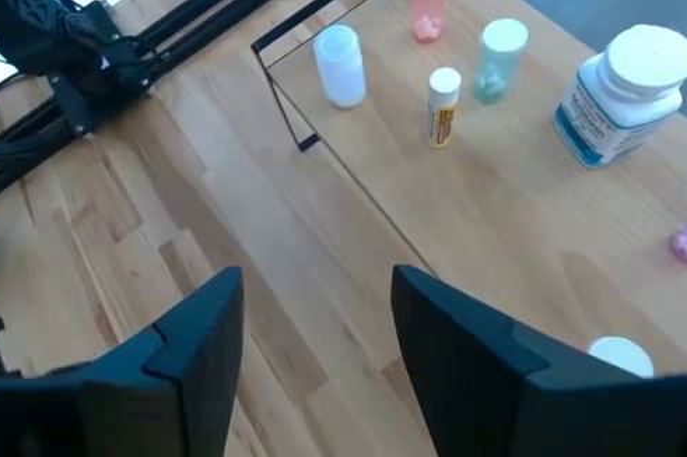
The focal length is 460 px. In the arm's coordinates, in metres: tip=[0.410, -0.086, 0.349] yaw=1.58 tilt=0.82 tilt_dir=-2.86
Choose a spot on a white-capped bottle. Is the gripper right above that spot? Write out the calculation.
White-capped bottle: pixel (623, 98)
Where the gripper would land: (399, 378)
Error right in the image ~ 0.143 m
Error up in the image ~ 0.129 m
Image right, in the arm's axes = (cos(yaw), sin(yaw)) = (cos(1.58), sin(1.58)) = (-0.009, 1.000)
Image up, in the arm's axes = (-sin(yaw), cos(yaw)) = (-1.000, -0.009)
Move = error right * image right + error up * image up = 0.143 * (-0.009, 1.000) + 0.129 * (-1.000, -0.009) = (-0.130, 0.142) m
New position = tip + move = (0.410, -0.086) + (-0.130, 0.142) = (0.280, 0.056) m
Length of the move = sqrt((-0.130)**2 + 0.142**2) = 0.193 m
Lined up (within 0.02 m)? 0.193 >= 0.02, so no
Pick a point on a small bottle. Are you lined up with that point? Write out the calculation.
Small bottle: pixel (504, 37)
Where the gripper would land: (399, 378)
Error right in the image ~ 0.094 m
Error up in the image ~ 0.189 m
Image right, in the arm's axes = (cos(yaw), sin(yaw)) = (cos(1.58), sin(1.58)) = (-0.009, 1.000)
Image up, in the arm's axes = (-sin(yaw), cos(yaw)) = (-1.000, -0.009)
Move = error right * image right + error up * image up = 0.094 * (-0.009, 1.000) + 0.189 * (-1.000, -0.009) = (-0.190, 0.092) m
New position = tip + move = (0.410, -0.086) + (-0.190, 0.092) = (0.220, 0.006) m
Length of the move = sqrt((-0.190)**2 + 0.092**2) = 0.211 m
Lined up (within 0.02 m)? 0.211 >= 0.02, so no
